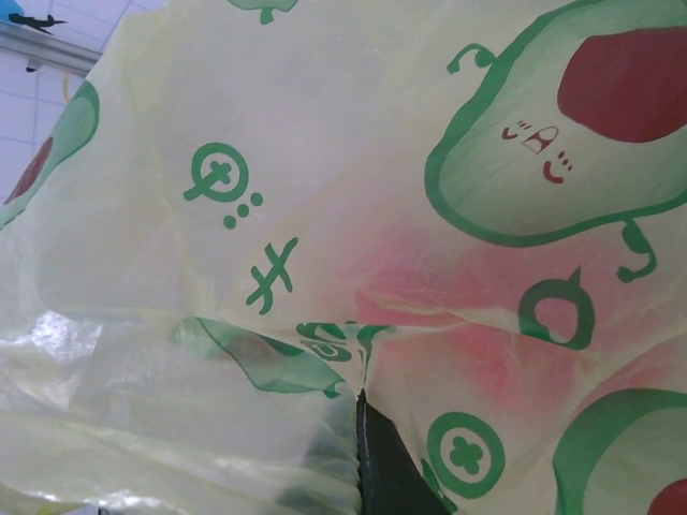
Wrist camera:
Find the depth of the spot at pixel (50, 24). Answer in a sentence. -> As far as I can tell, the spot at pixel (50, 24) is 61.5 cm from the camera.
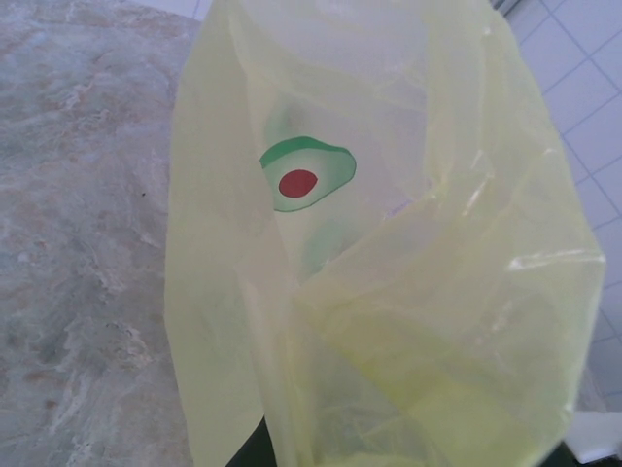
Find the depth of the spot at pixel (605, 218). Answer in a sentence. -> As far as I can tell, the spot at pixel (605, 218) is 52.6 cm from the camera.
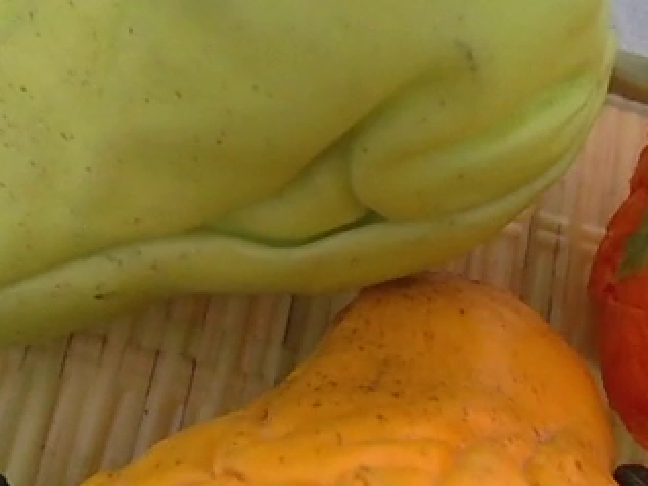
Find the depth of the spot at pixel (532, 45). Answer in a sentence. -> As far as I can tell, the spot at pixel (532, 45) is 6.6 cm from the camera.
